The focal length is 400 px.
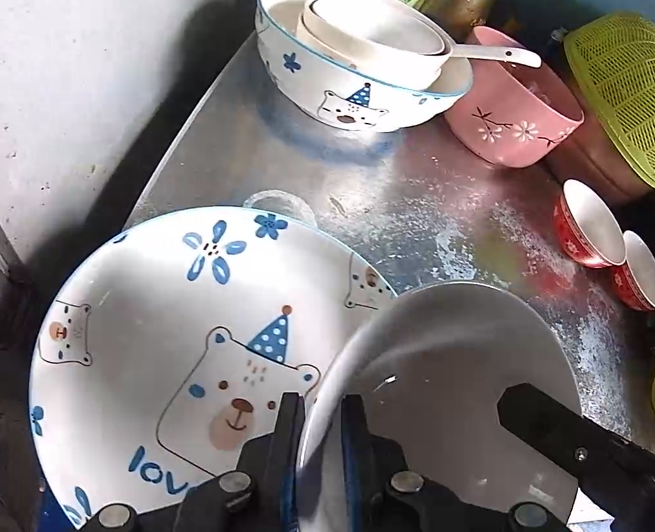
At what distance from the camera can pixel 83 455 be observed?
0.132 metres

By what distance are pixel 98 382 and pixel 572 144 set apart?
1.707 ft

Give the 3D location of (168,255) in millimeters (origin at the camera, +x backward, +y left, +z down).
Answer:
(-193, 81, -7)

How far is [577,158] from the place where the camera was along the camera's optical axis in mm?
413

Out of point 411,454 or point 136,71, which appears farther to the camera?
point 136,71

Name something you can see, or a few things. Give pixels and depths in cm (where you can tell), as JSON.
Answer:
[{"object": "green basket", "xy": [647, 94]}, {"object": "spoon", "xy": [497, 54], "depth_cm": 30.9}, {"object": "bear plate", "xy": [173, 341], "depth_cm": 18.3}]

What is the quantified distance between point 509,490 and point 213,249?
182 millimetres

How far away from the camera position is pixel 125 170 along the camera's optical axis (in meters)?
0.327

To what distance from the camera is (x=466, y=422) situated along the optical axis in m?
0.140

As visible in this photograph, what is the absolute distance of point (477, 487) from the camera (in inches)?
5.19

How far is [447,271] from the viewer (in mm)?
311

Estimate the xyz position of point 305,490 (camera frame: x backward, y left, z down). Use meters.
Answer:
(-0.081, 0.005, 0.051)

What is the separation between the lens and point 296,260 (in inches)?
8.43

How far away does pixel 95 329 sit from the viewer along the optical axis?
166mm

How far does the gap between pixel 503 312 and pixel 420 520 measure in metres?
0.082

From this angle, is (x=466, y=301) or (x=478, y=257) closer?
(x=466, y=301)

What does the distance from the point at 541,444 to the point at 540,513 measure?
0.065m

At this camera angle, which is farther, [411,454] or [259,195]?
[259,195]
